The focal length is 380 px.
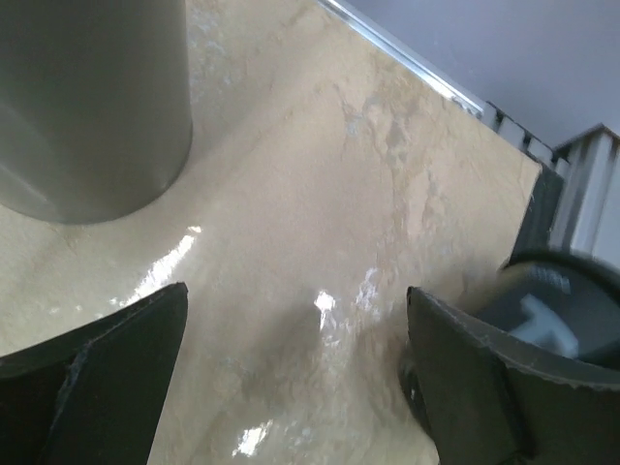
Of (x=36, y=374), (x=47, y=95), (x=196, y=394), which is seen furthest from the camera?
(x=196, y=394)

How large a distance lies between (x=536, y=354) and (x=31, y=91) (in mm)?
132

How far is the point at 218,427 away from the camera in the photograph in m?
0.177

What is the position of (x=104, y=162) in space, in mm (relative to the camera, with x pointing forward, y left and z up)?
(134, 76, 26)

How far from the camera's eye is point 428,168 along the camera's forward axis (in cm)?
24.7

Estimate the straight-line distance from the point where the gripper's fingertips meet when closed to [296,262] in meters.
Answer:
0.059

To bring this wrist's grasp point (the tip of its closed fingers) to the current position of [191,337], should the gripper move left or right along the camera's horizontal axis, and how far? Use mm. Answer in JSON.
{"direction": "left", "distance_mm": 52}

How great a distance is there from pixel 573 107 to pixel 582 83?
0.021 metres

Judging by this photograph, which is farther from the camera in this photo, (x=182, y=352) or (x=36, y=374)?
(x=182, y=352)

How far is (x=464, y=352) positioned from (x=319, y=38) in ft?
0.726

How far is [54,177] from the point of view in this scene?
129 mm

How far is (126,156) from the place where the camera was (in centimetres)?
14.0

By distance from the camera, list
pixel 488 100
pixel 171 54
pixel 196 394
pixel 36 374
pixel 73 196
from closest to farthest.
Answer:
pixel 36 374 → pixel 171 54 → pixel 73 196 → pixel 196 394 → pixel 488 100

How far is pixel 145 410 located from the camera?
0.112m

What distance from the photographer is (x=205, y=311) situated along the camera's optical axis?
0.187 metres

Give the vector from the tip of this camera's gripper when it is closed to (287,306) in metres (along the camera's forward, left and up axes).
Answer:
(0.051, 0.007, -0.013)

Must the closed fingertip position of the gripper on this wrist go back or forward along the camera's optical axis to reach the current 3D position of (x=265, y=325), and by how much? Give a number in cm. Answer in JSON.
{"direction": "forward", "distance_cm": 4.6}

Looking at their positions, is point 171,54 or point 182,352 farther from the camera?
point 182,352

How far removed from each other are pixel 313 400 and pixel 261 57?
19.9 cm

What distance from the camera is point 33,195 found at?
140mm

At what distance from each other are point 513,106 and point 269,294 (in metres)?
0.255

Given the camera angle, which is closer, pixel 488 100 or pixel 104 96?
pixel 104 96

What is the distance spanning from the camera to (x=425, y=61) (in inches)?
11.79

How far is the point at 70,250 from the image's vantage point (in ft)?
0.576

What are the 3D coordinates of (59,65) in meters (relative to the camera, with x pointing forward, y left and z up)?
(0.086, 0.059, 0.039)

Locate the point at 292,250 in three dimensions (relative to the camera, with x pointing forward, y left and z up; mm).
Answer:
(207, 13, -8)
